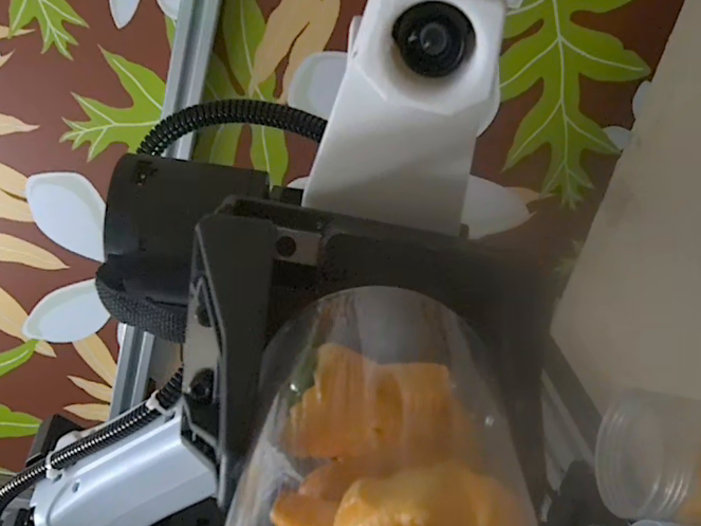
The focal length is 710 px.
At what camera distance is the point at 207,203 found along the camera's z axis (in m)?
0.293

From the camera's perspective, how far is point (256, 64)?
2.208ft

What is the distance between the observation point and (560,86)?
0.703 metres

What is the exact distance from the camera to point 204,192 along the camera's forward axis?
0.971ft

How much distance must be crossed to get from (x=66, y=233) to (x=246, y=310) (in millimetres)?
577

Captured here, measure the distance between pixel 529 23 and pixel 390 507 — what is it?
25.20 inches

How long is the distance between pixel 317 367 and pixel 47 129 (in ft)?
1.961

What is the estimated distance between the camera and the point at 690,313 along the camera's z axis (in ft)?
1.688

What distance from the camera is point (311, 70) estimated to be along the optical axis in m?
0.679

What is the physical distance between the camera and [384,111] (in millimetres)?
198

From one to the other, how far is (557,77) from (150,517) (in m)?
0.524

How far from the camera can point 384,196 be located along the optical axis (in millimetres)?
217

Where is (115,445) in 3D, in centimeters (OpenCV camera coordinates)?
(-12.5, 9.4, 39.9)

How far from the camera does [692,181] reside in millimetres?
554

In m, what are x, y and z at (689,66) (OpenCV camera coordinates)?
(0.292, -0.155, 0.592)

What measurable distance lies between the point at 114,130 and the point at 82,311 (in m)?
0.174

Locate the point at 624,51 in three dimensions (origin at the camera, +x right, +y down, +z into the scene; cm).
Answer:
(27.4, -19.3, 69.4)
